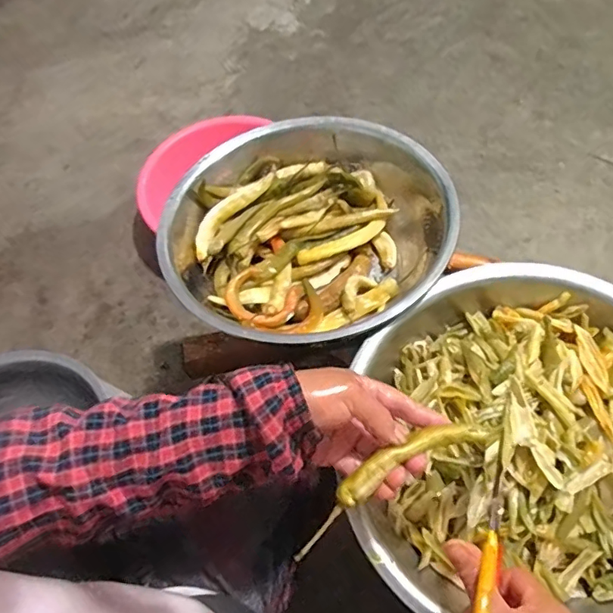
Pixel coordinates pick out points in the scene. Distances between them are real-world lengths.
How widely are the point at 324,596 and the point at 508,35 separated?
1.56 meters

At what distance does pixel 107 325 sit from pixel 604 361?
94.0cm

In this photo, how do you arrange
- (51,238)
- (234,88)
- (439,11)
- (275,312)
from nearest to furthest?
(275,312), (51,238), (234,88), (439,11)

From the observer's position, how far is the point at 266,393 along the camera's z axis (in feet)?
1.16

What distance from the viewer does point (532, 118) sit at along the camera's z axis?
135.0cm

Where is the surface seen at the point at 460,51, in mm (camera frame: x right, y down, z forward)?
(433, -711, 1494)

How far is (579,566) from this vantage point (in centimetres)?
44.7

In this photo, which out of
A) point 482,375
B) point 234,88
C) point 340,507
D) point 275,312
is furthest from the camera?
point 234,88

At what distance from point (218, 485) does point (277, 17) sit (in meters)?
1.62

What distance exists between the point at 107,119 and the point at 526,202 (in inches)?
42.20

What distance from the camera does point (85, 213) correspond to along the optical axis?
1283mm

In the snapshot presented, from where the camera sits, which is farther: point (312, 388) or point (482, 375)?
point (482, 375)

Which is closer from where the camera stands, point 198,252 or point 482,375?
point 482,375

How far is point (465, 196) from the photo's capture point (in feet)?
4.14

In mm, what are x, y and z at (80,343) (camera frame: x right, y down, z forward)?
(-463, 80, 1116)

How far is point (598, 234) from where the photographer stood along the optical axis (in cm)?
114.5

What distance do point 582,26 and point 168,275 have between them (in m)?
1.58

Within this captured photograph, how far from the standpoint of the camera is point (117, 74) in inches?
59.90

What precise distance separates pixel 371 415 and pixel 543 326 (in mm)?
239

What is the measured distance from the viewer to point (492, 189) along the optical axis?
49.78 inches

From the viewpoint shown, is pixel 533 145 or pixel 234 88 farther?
pixel 234 88

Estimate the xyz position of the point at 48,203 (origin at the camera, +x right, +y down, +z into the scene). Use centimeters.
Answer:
(-60.5, -23.9, 130.2)

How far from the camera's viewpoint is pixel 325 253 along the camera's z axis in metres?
0.67
